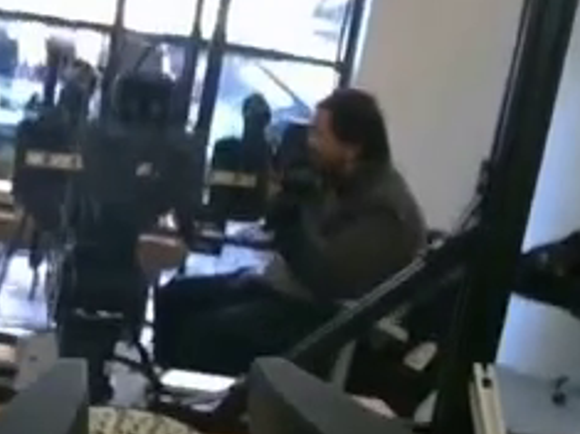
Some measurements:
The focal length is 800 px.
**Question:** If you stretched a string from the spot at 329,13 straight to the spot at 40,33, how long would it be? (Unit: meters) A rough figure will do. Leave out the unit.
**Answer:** 1.4

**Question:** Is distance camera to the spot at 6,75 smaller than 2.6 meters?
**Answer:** no

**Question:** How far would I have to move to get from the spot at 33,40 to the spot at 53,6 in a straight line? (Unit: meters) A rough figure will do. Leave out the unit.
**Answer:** 0.2

